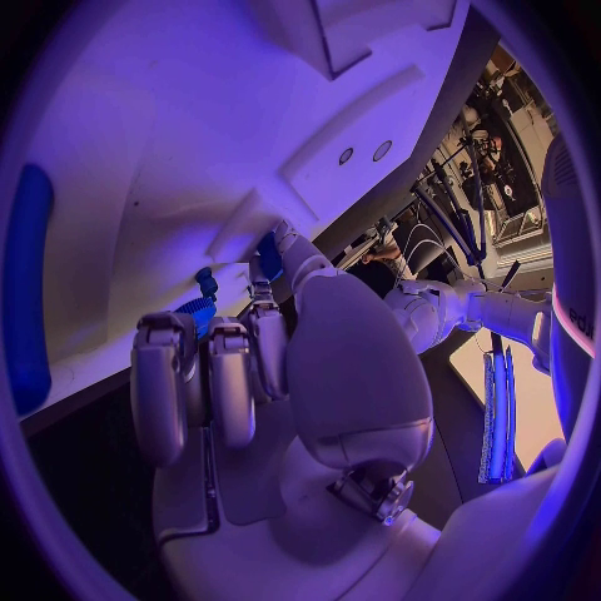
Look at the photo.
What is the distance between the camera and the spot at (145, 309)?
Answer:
9.7 cm
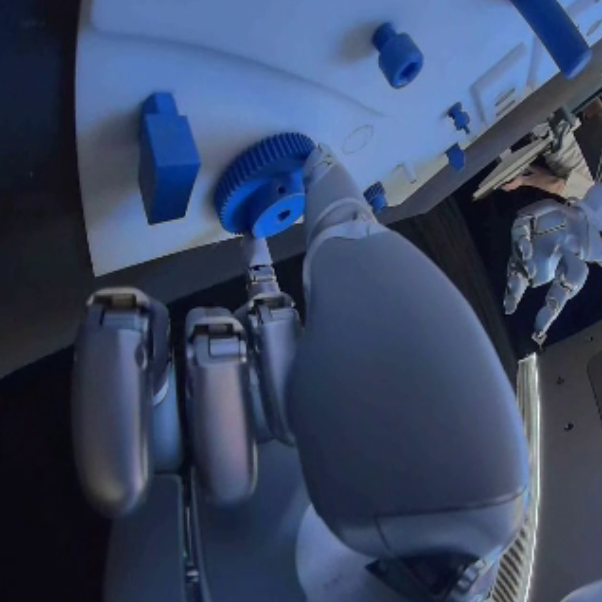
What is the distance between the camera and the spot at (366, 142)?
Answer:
15.2 cm
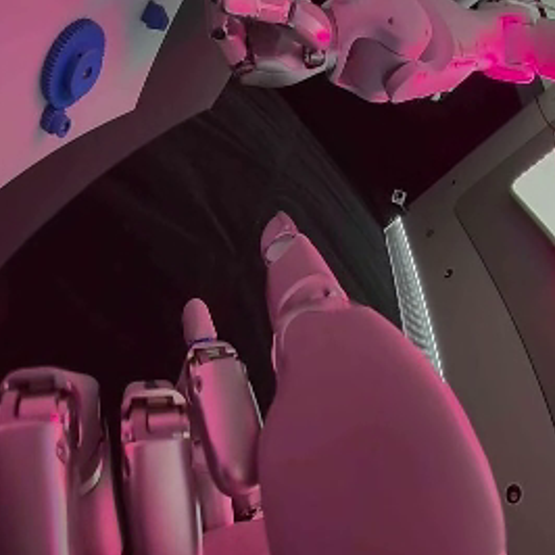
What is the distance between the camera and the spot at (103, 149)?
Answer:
33.9 cm
